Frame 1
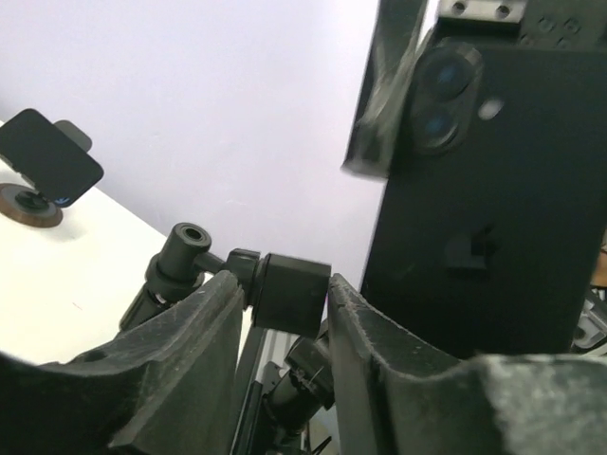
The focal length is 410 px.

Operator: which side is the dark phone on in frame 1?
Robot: left
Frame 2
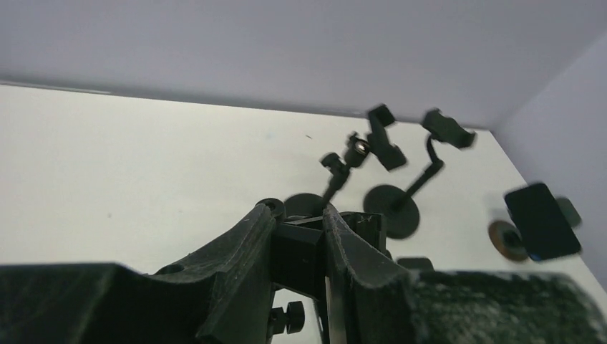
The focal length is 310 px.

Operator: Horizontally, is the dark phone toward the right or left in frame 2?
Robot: right
